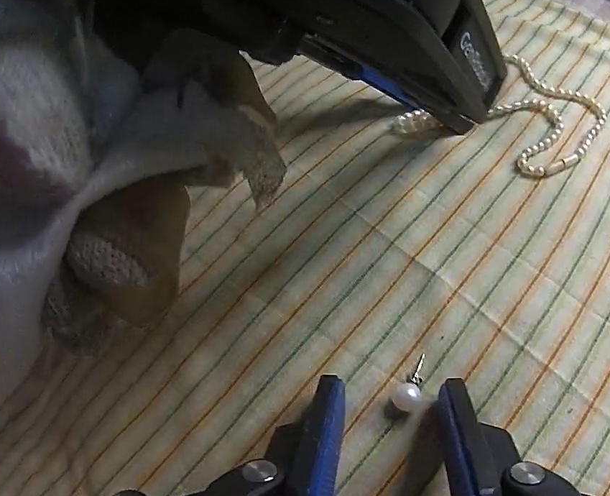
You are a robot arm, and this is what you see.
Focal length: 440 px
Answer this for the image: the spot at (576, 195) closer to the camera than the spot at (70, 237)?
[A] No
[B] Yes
[A] No
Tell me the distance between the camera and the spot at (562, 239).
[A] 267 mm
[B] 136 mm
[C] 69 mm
[B] 136 mm
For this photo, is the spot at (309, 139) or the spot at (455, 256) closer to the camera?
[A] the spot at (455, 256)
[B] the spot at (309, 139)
[A] the spot at (455, 256)
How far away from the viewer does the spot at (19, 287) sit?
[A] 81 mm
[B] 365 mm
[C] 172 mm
[A] 81 mm
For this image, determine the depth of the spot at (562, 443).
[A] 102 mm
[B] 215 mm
[A] 102 mm
